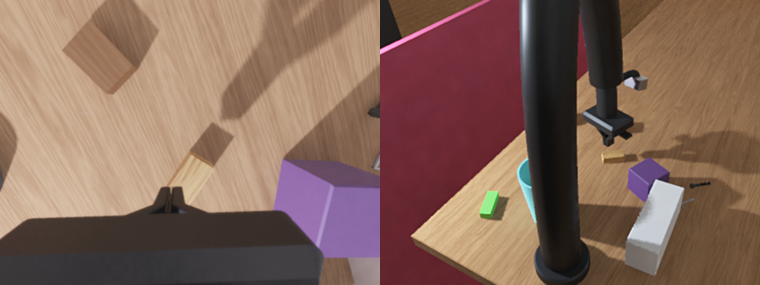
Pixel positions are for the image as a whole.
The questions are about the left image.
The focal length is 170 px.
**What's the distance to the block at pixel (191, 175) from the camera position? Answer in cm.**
around 14.0 cm

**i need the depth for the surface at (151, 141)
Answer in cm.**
around 14.6 cm

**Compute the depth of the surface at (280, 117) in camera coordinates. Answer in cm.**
around 14.9 cm

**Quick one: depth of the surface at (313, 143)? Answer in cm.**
around 15.6 cm

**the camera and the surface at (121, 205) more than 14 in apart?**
no

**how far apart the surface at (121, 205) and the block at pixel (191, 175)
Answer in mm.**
around 72 mm

